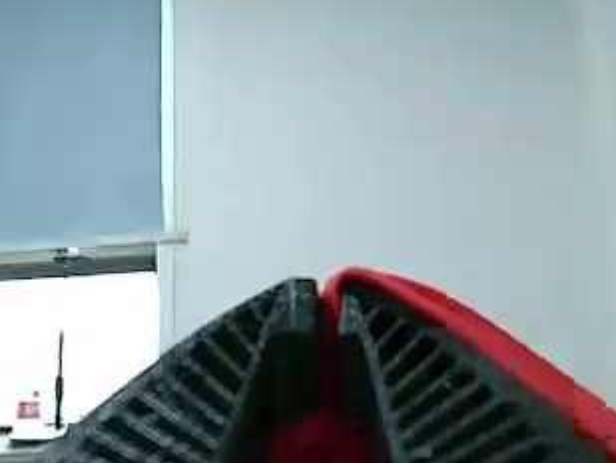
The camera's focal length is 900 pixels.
- true distance point <210, 78> to point <212, 190>: 0.31 meters.
- point <495, 224> depth (from camera): 2.27 meters.
- point <114, 276> distance to camera: 2.61 meters.
- distance camera to point <212, 190>: 2.43 meters.
- d(point <397, 46>, point <495, 224>): 0.55 meters.
- point <66, 158> depth (from camera): 2.57 meters.
- depth to point <210, 78>: 2.48 meters.
